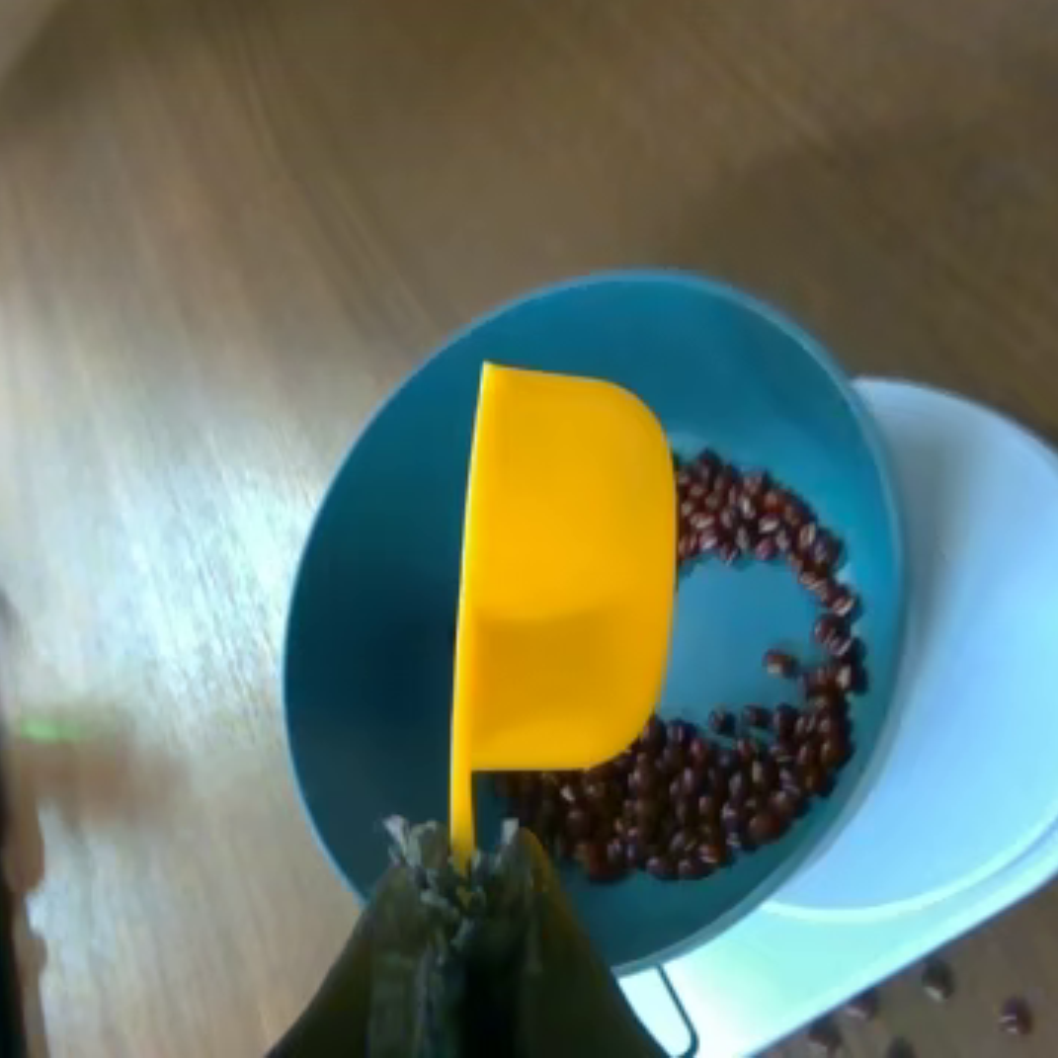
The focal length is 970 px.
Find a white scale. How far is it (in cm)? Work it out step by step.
Pixel: (1000, 774)
Edge pixels: (860, 987), (1040, 441)
Apparent span = sqrt((1040 - 860)**2 + (987 - 441)**2) = 575 px
Actual span ~ 14.1 cm
Distance from the camera = focal length * actual span / apparent span = 970 * 14.1 / 575 = 23.8 cm
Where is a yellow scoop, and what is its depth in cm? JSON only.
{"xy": [564, 623], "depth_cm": 13.6}
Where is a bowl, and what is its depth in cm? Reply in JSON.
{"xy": [742, 386], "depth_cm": 26.1}
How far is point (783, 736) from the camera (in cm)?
24.2
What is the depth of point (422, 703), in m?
0.278
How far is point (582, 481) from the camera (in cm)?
14.1
